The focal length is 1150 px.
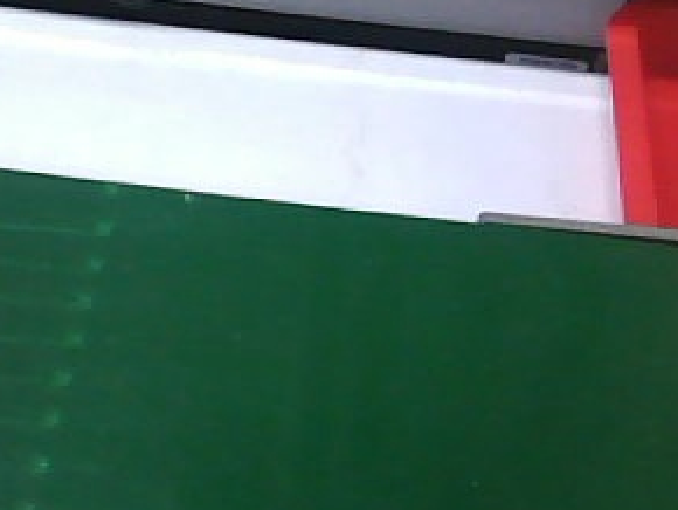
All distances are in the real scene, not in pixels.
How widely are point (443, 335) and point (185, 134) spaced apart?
19.8cm

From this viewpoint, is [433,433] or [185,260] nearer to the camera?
[433,433]

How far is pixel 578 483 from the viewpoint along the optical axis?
318mm

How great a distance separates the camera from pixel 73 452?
0.310 metres

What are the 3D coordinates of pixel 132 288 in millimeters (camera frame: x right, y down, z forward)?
(-63, 10, 350)

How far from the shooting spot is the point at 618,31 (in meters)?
0.522

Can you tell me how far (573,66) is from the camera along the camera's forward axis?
55.4 centimetres

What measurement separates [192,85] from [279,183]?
2.87 inches

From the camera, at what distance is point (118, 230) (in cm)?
36.5

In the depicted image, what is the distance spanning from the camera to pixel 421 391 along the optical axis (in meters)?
0.334

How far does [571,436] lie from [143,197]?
154mm

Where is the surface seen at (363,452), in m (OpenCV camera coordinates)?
(0.007, 0.055, 0.318)

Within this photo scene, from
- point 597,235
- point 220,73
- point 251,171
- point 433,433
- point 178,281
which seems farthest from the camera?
point 220,73

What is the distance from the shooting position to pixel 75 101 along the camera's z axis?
1.672ft

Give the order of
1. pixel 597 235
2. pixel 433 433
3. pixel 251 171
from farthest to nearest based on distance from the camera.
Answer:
pixel 251 171 → pixel 597 235 → pixel 433 433

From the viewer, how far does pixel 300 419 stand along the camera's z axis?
0.324 m

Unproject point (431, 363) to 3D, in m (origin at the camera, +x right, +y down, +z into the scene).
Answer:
(0.027, 0.032, 0.341)

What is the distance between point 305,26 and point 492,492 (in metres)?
0.303

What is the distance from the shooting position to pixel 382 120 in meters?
0.518

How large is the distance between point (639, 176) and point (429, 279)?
137mm

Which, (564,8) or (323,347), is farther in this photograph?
(564,8)

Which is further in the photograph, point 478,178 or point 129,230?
point 478,178

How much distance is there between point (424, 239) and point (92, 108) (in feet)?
0.656
